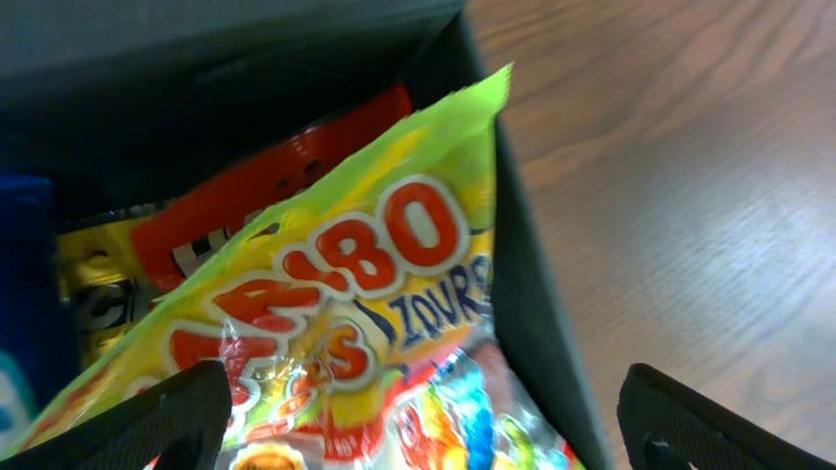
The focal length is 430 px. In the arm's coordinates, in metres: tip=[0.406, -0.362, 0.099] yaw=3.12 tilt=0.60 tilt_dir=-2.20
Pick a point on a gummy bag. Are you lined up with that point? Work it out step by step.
Gummy bag: at (335, 300)
Going straight down, the gripper lands at: (385, 358)
Offset right in the image ≈ -0.015 m
Offset up in the image ≈ 0.017 m
Image right, in the arm's axes = (cos(yaw), sin(yaw)) = (cos(3.12), sin(3.12)) = (-1.000, 0.022)
Image up, in the arm's axes = (-sin(yaw), cos(yaw)) = (-0.022, -1.000)
Move = offset right × image right + offset up × image up = -0.015 × (-1.000, 0.022) + 0.017 × (-0.022, -1.000) = (0.015, -0.017) m
Goal = tip + move = (0.406, -0.362) + (0.015, -0.017) = (0.421, -0.379) m
Distance to move = √(0.015² + (-0.017)²) = 0.023 m
Lined up (within 0.02 m)? 0.023 ≥ 0.02, so no
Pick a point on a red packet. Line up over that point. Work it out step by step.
Red packet: at (178, 239)
Going straight down, the gripper lands at: (385, 358)
Offset right in the image ≈ -0.057 m
Offset up in the image ≈ 0.033 m
Image right, in the arm's axes = (cos(yaw), sin(yaw)) = (cos(3.12), sin(3.12)) = (-1.000, 0.022)
Image up, in the arm's axes = (-sin(yaw), cos(yaw)) = (-0.022, -1.000)
Move = offset right × image right + offset up × image up = -0.057 × (-1.000, 0.022) + 0.033 × (-0.022, -1.000) = (0.056, -0.034) m
Goal = tip + move = (0.406, -0.362) + (0.056, -0.034) = (0.462, -0.396) m
Distance to move = √(0.056² + (-0.034)²) = 0.066 m
Already lined up (within 0.02 m)? 0.066 ≥ 0.02, so no
